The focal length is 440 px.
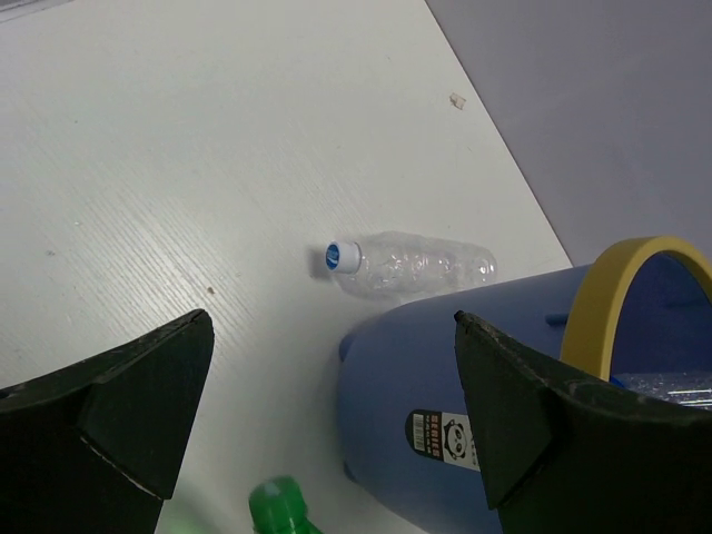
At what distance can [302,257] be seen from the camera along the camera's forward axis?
1.419 ft

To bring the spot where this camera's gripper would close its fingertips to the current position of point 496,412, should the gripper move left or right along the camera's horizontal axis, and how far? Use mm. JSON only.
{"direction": "right", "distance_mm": 42}

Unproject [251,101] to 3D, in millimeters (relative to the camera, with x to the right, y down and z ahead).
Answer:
(-94, -166, 426)

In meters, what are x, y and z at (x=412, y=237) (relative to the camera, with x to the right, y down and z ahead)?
(0.068, -0.036, 0.462)

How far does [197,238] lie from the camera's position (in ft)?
1.237

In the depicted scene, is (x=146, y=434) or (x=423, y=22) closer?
(x=146, y=434)

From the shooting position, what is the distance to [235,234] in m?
0.397

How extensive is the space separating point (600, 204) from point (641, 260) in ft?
1.500

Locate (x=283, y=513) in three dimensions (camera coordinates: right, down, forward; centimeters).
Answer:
(-3.7, 13.9, 24.9)

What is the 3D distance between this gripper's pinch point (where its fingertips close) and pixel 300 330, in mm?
277

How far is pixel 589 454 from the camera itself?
0.219ft

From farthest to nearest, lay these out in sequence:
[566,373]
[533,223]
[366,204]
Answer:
[533,223] → [366,204] → [566,373]

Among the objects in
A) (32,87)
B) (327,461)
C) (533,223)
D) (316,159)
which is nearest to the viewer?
(32,87)

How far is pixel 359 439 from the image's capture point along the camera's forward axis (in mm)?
361

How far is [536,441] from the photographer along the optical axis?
85 mm

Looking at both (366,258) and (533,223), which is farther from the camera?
(533,223)

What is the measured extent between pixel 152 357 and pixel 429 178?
493 millimetres

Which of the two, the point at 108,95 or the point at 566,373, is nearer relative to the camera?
the point at 566,373

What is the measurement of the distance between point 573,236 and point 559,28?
30.7cm

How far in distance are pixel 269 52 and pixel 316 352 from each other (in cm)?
30.8

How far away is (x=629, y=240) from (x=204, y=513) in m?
0.364

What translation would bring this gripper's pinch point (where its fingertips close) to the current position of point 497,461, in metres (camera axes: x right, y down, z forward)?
(0.042, 0.030, -0.043)

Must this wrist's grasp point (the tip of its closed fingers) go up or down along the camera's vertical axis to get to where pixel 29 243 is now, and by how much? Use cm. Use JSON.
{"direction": "up", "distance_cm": 3.7}

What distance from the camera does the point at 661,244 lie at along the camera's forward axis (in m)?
0.255

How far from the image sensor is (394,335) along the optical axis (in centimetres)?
36.3

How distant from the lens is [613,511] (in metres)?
0.065

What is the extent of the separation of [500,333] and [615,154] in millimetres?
581
